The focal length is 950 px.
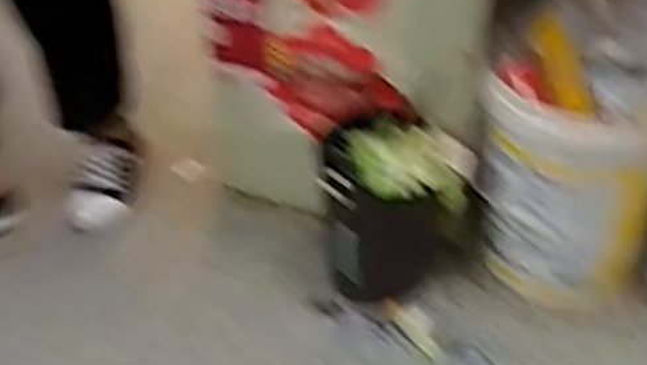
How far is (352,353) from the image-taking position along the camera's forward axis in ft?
4.423

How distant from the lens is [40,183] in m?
1.647

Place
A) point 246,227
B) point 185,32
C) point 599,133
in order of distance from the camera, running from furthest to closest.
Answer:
1. point 246,227
2. point 185,32
3. point 599,133

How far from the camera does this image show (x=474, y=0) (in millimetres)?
1237

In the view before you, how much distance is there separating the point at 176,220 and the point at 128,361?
33.7 centimetres

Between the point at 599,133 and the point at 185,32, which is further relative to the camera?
the point at 185,32

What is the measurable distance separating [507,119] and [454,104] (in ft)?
0.309

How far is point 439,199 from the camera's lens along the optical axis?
1300mm

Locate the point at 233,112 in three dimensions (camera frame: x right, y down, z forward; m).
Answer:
(-0.144, -0.113, 1.553)

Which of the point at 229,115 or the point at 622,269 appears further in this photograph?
the point at 229,115

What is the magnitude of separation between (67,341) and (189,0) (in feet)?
1.732

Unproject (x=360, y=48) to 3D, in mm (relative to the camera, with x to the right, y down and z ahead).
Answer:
(52, -189, 1344)

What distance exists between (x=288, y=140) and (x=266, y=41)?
21.8 cm

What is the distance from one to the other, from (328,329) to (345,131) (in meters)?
0.291

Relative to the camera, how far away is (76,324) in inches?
54.97

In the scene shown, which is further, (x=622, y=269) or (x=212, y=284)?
(x=212, y=284)

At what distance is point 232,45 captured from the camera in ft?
4.645

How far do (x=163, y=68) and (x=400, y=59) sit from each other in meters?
0.411

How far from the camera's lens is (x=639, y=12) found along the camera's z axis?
1.127 m

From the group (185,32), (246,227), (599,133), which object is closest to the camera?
(599,133)

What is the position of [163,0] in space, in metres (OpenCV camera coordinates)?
(-0.238, -0.270, 1.446)

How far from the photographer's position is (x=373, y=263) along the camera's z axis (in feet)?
4.448

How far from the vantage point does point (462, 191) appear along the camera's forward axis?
4.303 feet
